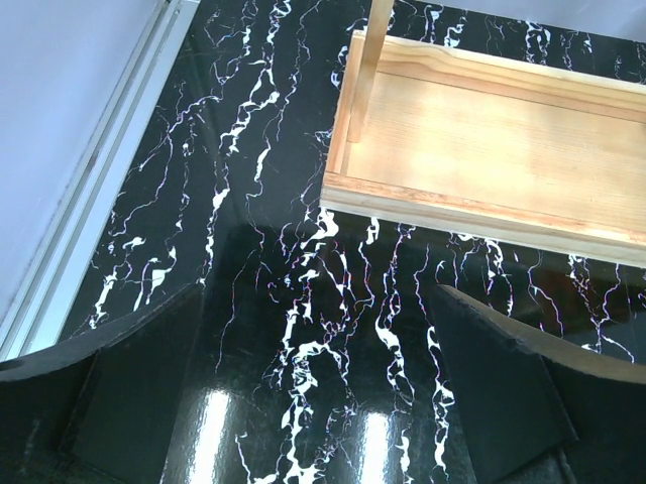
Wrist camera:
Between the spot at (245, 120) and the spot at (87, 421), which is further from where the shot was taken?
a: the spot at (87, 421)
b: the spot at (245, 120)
b

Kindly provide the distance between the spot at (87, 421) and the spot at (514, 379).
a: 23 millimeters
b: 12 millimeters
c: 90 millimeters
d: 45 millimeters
c

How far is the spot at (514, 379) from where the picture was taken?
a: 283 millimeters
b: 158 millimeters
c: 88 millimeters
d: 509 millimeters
c

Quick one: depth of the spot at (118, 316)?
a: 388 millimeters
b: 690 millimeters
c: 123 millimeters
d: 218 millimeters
a

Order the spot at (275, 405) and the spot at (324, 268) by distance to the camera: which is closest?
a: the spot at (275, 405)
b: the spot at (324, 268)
a

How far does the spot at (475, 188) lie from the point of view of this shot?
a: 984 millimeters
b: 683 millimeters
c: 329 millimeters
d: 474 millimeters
d

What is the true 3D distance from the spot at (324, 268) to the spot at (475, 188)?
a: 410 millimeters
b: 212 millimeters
b

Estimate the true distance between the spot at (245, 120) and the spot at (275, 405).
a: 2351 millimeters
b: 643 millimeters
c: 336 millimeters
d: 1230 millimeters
c

